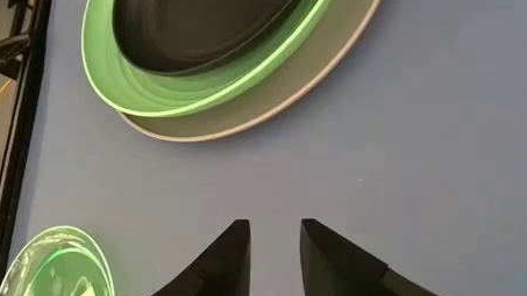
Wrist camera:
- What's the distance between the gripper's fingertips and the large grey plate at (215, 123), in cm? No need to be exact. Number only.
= 17
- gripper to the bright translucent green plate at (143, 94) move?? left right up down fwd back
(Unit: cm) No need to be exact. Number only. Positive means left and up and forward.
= [+9, +1, +20]
